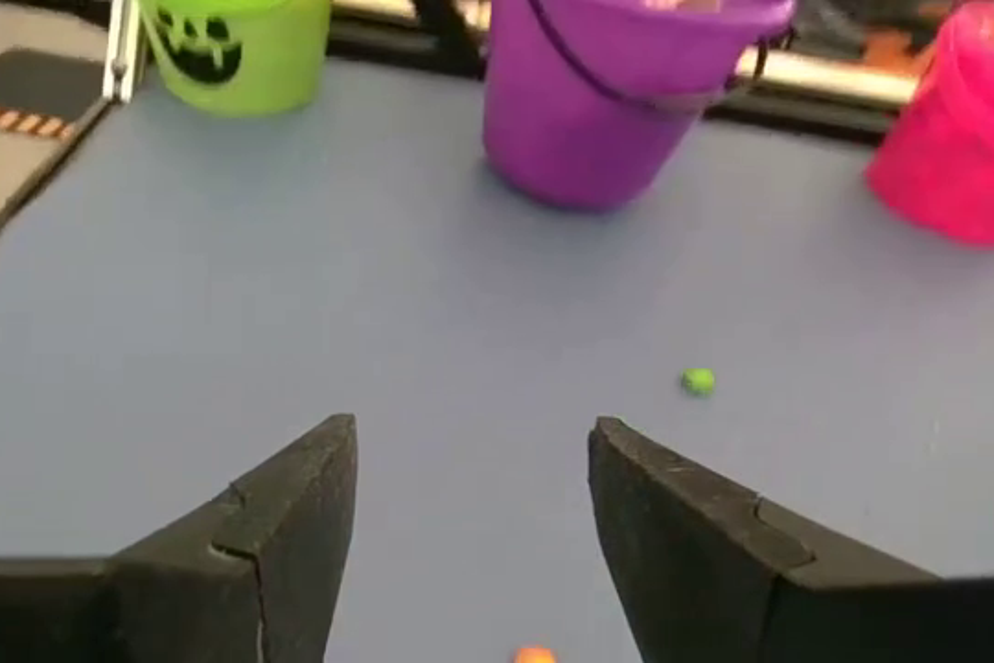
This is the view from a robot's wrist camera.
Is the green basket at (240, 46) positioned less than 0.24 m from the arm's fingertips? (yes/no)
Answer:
No
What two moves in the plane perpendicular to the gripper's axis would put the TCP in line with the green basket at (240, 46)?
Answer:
0.120 m left, 0.092 m up
